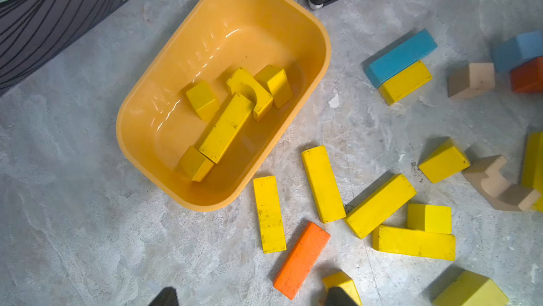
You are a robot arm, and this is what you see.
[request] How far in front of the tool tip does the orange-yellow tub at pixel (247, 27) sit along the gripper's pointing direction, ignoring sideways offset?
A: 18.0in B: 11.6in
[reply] B
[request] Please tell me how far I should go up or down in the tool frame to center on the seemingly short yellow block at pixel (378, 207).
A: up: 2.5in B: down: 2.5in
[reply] B
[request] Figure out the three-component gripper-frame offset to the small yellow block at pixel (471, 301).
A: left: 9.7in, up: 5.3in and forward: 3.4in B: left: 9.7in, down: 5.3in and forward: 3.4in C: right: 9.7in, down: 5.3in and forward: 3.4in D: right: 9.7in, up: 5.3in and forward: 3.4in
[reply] C
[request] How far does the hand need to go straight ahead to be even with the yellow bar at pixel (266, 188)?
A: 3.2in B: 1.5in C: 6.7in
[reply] C
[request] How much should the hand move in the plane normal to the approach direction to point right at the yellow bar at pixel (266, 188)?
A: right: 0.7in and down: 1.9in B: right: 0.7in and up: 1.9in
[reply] A
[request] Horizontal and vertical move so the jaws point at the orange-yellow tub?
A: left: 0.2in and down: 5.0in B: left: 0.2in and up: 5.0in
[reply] B
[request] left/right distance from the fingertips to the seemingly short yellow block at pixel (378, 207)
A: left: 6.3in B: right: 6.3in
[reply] B
